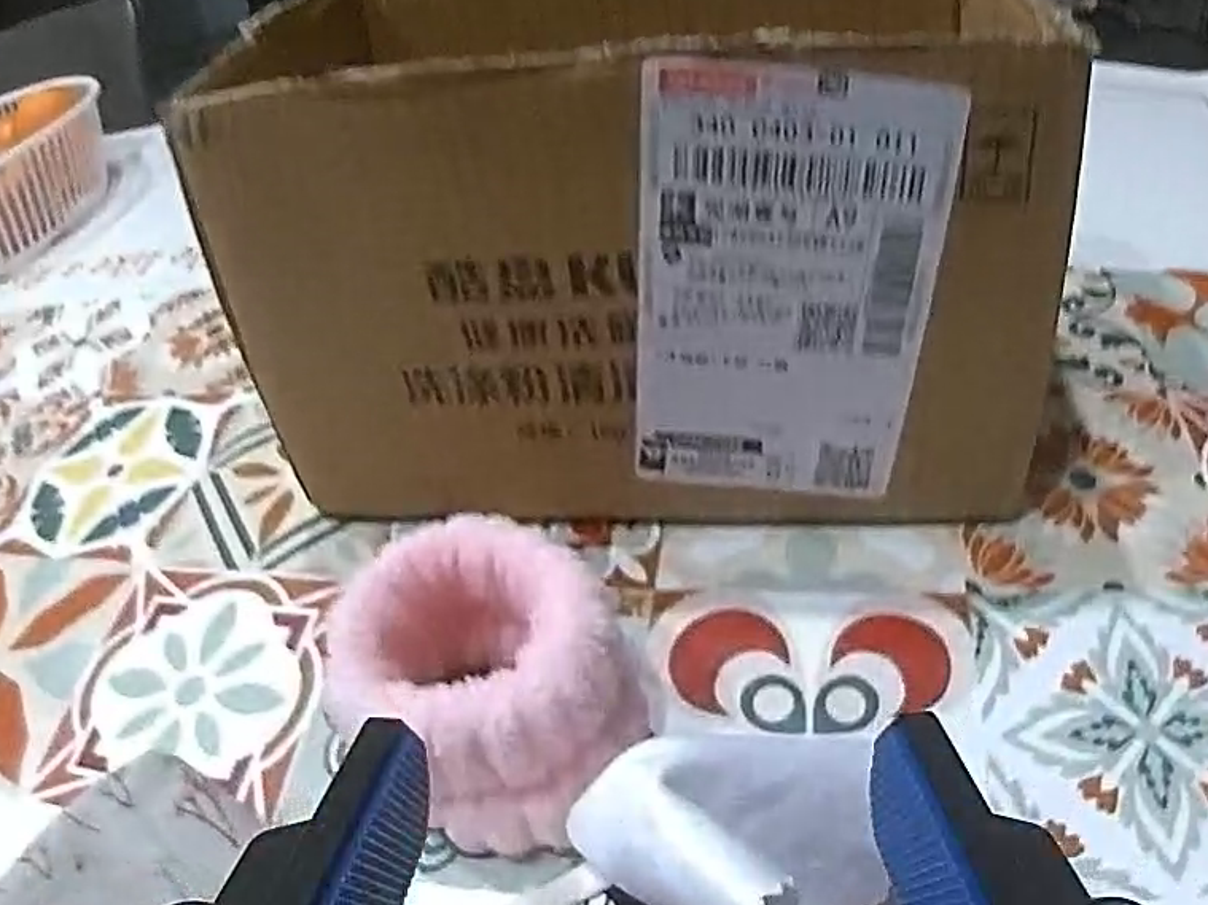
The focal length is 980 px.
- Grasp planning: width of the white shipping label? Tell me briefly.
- Looks like 7.2 cm.
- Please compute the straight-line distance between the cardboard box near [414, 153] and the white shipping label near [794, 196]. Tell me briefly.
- Best guess: 9.0 cm.
